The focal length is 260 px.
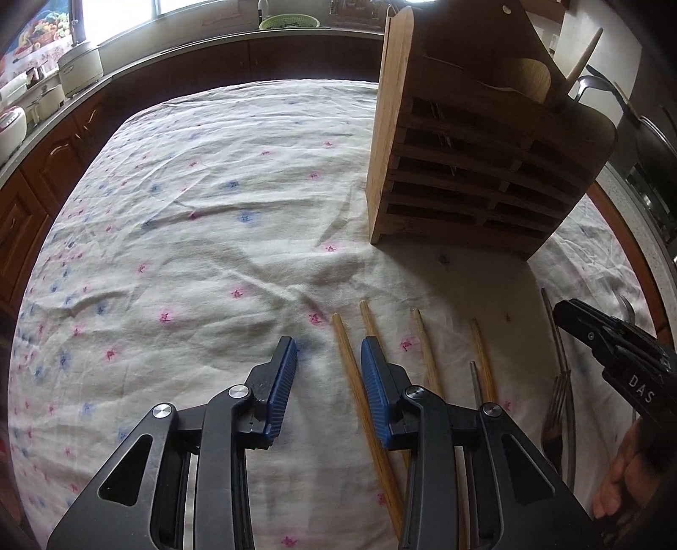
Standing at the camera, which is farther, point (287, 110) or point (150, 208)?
point (287, 110)

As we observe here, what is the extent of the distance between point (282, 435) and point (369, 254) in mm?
113

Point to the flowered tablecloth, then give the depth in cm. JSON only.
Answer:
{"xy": [203, 220], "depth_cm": 16.8}

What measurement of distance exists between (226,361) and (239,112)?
0.30 m

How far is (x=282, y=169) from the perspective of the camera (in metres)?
0.20

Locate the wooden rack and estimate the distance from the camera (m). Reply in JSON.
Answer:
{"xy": [474, 169], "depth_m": 0.110}

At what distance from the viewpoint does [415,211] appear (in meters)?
0.14

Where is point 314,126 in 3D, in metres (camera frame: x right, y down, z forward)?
(-0.012, -0.161, 0.245)

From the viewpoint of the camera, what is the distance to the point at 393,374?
0.09m

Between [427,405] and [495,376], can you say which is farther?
[495,376]

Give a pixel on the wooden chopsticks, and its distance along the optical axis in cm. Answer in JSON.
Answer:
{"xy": [359, 389], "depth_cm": 11.6}

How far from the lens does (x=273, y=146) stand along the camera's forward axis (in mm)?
221

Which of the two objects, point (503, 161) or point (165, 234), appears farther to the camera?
point (165, 234)

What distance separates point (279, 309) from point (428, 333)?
3.23 inches

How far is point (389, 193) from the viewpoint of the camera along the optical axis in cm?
13.1

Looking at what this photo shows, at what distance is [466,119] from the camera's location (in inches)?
3.48

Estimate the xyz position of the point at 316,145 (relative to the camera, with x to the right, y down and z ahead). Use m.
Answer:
(-0.009, -0.124, 0.224)

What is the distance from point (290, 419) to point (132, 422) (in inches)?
3.50

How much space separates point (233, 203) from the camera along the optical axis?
0.18 m

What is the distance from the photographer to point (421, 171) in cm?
11.7
